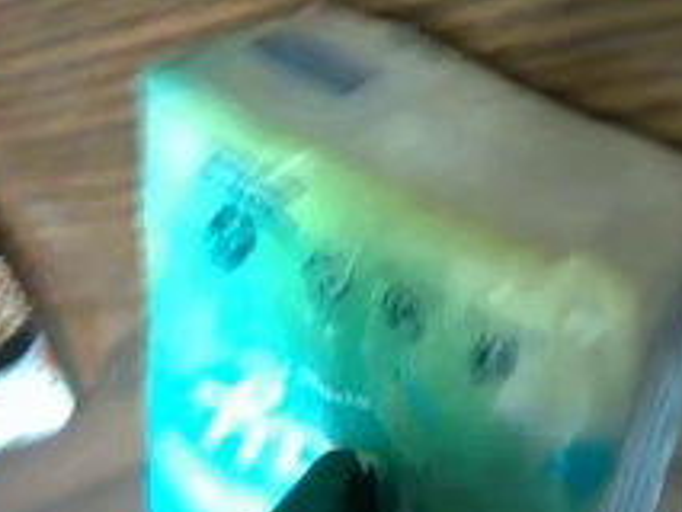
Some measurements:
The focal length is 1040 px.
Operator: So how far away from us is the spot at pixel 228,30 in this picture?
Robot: about 0.119 m
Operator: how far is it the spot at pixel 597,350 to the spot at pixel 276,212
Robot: about 0.029 m
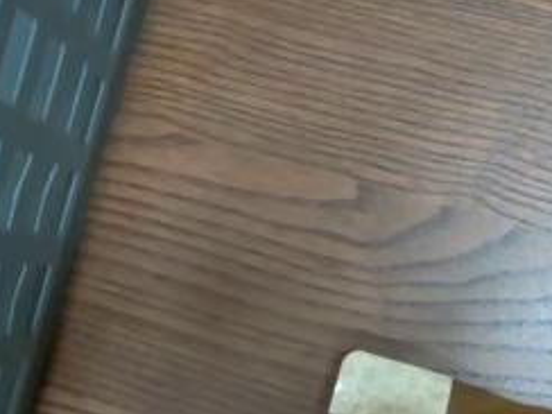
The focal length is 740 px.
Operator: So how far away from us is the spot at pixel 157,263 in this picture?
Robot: about 0.320 m
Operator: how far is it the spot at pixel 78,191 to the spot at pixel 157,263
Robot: about 0.051 m
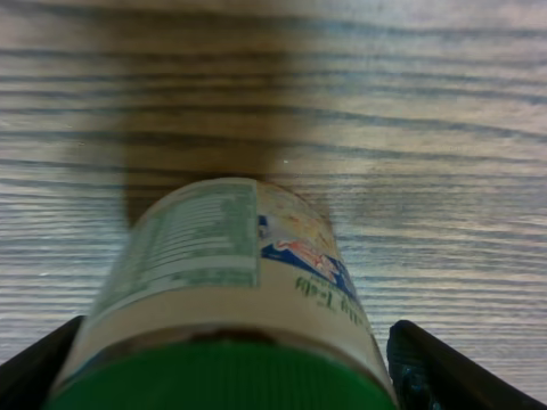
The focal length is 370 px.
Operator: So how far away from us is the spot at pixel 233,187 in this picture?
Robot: about 0.102 m
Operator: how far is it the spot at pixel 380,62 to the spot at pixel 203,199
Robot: about 0.058 m
